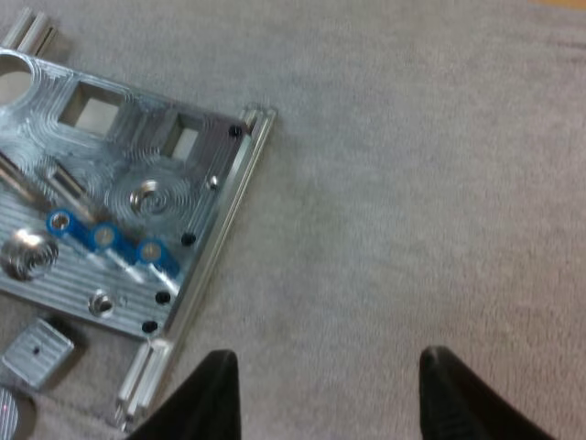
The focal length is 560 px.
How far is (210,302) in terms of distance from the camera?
440 millimetres

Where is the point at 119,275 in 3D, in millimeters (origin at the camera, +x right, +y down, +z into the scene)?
(-126, 32, 390)

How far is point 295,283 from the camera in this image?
1.464ft

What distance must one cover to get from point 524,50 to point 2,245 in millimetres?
469

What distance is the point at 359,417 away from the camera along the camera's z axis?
0.414 metres

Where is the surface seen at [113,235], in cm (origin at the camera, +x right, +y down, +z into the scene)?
(-11.7, 0.3, 35.3)

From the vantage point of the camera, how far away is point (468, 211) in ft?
1.541

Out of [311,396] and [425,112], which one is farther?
[425,112]

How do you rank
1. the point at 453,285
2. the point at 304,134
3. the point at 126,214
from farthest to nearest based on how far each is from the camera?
the point at 304,134
the point at 453,285
the point at 126,214

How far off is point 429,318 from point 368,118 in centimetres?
18.2

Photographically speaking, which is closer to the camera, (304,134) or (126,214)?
(126,214)

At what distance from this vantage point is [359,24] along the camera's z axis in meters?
0.526

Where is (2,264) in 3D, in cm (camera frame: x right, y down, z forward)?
(-20.5, 2.4, 38.8)

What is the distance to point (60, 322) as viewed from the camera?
1.403 ft

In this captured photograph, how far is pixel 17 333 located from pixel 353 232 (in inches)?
10.72

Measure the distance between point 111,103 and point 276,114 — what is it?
0.138 metres

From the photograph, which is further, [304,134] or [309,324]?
[304,134]

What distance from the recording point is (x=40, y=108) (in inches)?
16.91

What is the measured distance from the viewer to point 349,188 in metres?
0.474

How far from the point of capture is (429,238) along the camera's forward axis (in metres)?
0.461

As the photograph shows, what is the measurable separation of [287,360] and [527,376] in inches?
7.20

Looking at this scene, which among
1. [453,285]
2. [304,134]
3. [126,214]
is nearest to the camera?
[126,214]

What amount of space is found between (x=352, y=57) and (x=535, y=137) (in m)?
0.177
